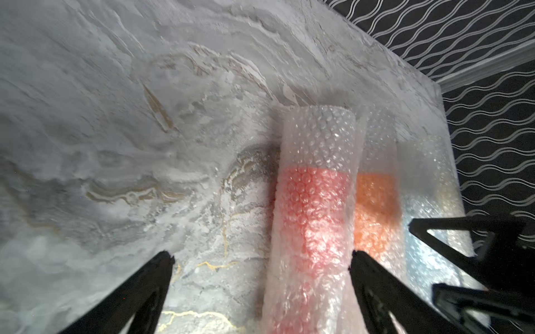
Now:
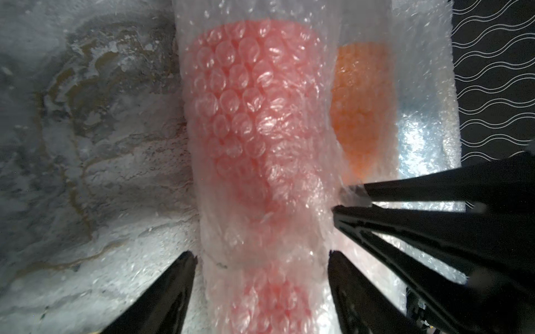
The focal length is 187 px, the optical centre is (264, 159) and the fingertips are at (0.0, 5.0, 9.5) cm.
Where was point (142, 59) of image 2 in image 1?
[261, 164]
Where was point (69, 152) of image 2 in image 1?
[227, 207]
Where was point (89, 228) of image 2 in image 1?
[226, 249]
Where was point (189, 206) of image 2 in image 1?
[268, 249]
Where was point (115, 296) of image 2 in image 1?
[227, 294]
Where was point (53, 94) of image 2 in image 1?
[228, 179]
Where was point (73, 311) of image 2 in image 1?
[211, 295]
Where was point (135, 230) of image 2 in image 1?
[243, 256]
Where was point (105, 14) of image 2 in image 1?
[251, 144]
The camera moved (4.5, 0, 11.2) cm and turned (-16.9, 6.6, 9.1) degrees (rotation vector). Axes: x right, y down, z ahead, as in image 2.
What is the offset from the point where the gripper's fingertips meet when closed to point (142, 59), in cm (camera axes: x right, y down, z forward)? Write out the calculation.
Same point in image 1: (261, 164)
Lens distortion: small
Without the rotation = (261, 164) rotated by (16.9, -6.6, -9.1) degrees = (235, 110)
Shift in x = 235 - 142 = 93 px
Pixels from centre = 235 - 264 = -29 px
Depth = (focal length * move right - pixels from centre * move ahead) / shift = (187 * 4.5 - (-29) * 11.2) / 93 = (841.5 - (-324.8)) / 93 = 1166.3 / 93 = 12.5 cm
Right of the camera ≈ -8.1 cm
Down from the camera ≈ -6.2 cm
From the fingertips = (right, down, depth) - fingertips = (-8.1, -6.2, 12.5) - (0.0, 5.0, 9.5) = (-8.1, -11.2, 3.0) cm
Between the fingers? no
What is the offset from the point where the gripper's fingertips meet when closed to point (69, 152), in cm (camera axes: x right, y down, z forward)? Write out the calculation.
Same point in image 1: (227, 207)
Lens distortion: small
Without the rotation = (227, 207) rotated by (16.9, -6.6, -9.1) degrees = (209, 158)
Shift in x = 209 - 69 = 140 px
Pixels from centre = 209 - 264 = -55 px
Depth = (focal length * move right - pixels from centre * move ahead) / shift = (187 * 4.5 - (-55) * 11.2) / 140 = (841.5 - (-616)) / 140 = 1457.5 / 140 = 10.4 cm
Right of the camera = (x - centre x) * depth / focal length = (69 - 264) * 10.4 / 187 = -10.8 cm
Down from the camera = (y - centre y) * depth / focal length = (152 - 159) * 10.4 / 187 = -0.4 cm
From the fingertips = (right, down, depth) - fingertips = (-10.8, -0.4, 10.4) - (0.0, 5.0, 9.5) = (-10.8, -5.4, 0.9) cm
Between the fingers? no
